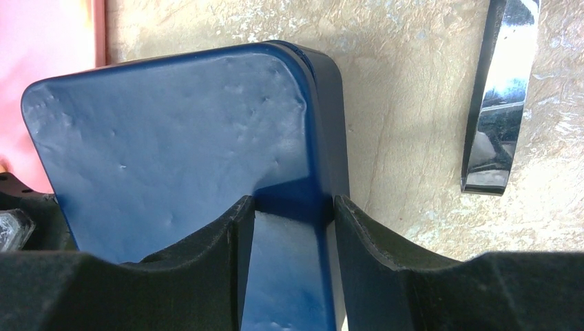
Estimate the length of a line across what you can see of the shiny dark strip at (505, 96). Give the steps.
Physical span ≈ 2.3 cm
Endpoints: (473, 91), (524, 100)
Span in the image = √((524 - 473)² + (100 - 91)²) = 52 px
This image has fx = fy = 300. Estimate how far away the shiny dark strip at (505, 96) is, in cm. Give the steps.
Distance = focal length · physical span / span in the image = 300 · 2.3 / 52 = 13.3 cm
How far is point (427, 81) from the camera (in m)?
0.17
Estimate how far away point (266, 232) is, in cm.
15.0
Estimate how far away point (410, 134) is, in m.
0.18
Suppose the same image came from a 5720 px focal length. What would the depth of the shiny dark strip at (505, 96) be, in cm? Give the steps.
Distance = focal length · physical span / span in the image = 5720 · 2.3 / 52 = 253.0 cm
